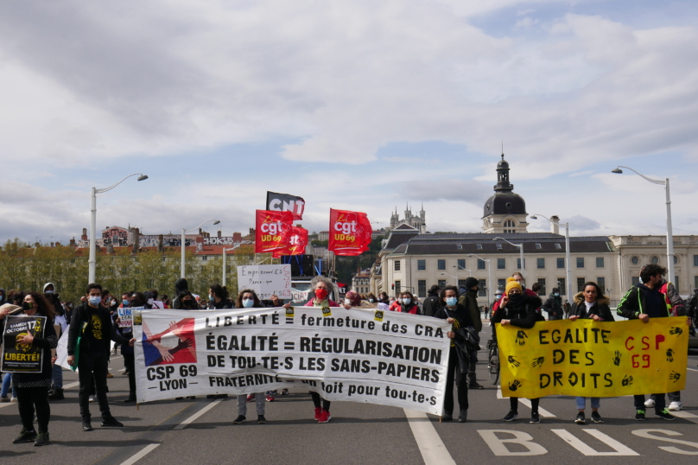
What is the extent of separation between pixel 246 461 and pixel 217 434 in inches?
60.7

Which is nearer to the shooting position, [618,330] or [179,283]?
[618,330]

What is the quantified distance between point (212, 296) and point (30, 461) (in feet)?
14.7

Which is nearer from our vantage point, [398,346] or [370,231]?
[398,346]

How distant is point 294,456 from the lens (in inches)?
269

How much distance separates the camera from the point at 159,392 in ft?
29.5

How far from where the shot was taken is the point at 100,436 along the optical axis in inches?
320

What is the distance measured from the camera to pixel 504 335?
899cm

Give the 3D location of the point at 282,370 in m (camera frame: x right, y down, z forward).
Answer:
(-0.89, 1.83, 9.03)

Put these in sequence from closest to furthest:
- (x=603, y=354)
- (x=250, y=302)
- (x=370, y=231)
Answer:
1. (x=603, y=354)
2. (x=250, y=302)
3. (x=370, y=231)

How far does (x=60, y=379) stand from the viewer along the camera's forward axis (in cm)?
1219

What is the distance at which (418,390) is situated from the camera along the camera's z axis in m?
8.87

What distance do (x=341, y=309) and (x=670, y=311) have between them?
5.06 meters

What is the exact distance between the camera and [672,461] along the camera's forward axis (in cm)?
650

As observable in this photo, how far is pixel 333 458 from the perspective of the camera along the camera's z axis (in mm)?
6738

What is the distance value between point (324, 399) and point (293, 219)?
19786mm

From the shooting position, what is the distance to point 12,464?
673cm

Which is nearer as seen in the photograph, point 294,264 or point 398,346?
point 398,346

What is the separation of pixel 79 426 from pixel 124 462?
269cm

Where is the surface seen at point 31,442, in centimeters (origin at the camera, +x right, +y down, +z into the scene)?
(-365, 242, 783)

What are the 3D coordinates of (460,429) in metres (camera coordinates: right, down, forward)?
(1.36, 2.40, 8.27)

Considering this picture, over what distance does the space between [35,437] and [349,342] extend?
12.9 ft

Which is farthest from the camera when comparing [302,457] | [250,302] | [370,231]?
[370,231]
